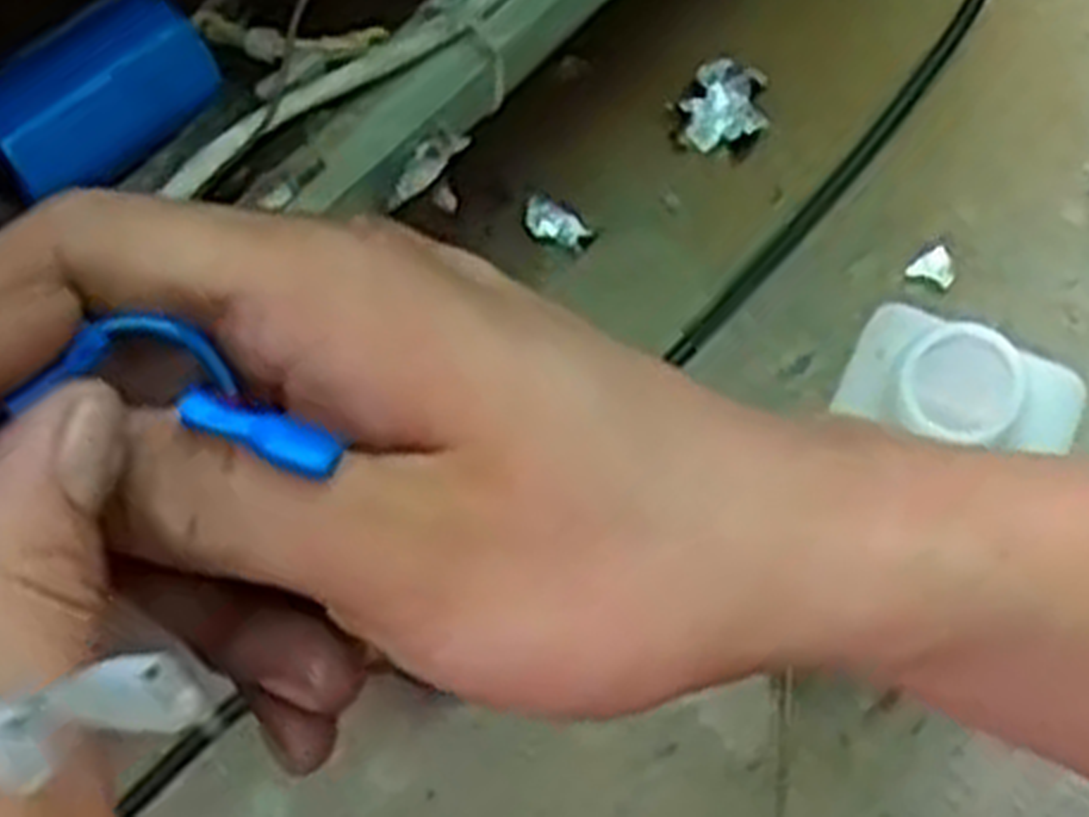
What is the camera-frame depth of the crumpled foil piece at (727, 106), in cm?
73.6
